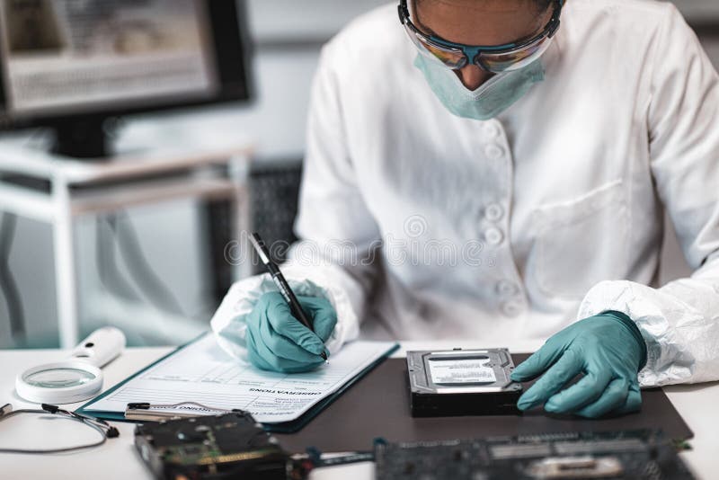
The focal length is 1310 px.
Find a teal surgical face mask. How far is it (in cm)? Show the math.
Location: (483, 94)
Opposite edges: (430, 87), (541, 81)
Apparent span = √((541 − 430)² + (87 − 81)²) = 111 px
Actual span ≈ 11.8 cm
Depth = focal length × actual span ÷ apparent span = 1310 × 11.8 ÷ 111 = 139.3 cm
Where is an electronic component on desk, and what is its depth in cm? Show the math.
Location: (462, 383)
Opposite edges: (410, 381), (521, 386)
Apparent span = √((521 − 410)² + (386 − 381)²) = 111 px
Actual span ≈ 10.0 cm
Depth = focal length × actual span ÷ apparent span = 1310 × 10.0 ÷ 111 = 118.0 cm
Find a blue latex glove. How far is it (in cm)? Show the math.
Location: (592, 359)
Opposite edges: (517, 402), (644, 346)
Apparent span = √((644 − 517)² + (402 − 346)²) = 139 px
Actual span ≈ 12.5 cm
Depth = focal length × actual span ÷ apparent span = 1310 × 12.5 ÷ 139 = 117.8 cm
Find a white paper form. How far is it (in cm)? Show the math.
Location: (241, 383)
Opposite edges: (84, 407), (392, 345)
Apparent span = √((392 − 84)² + (407 − 345)²) = 314 px
Actual span ≈ 30.0 cm
Depth = focal length × actual span ÷ apparent span = 1310 × 30.0 ÷ 314 = 125.2 cm
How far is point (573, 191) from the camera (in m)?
1.499
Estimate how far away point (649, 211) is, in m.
1.520
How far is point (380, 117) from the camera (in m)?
1.546
